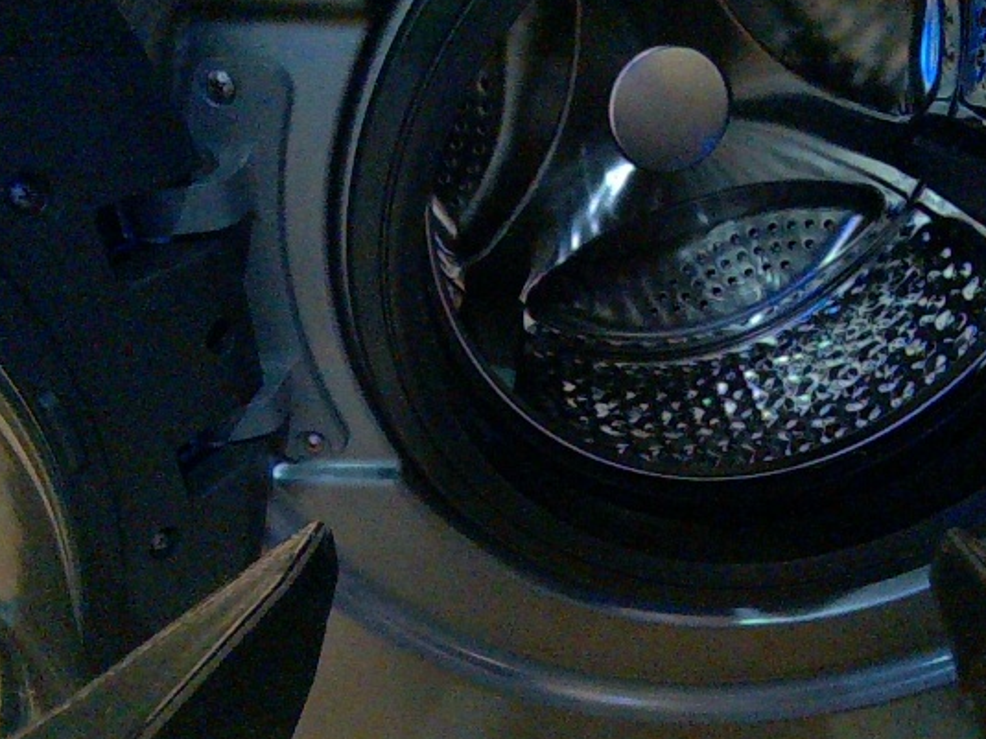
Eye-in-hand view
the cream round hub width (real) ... 11.0 centimetres
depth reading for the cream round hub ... 66.0 centimetres
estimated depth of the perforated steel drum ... 74.6 centimetres
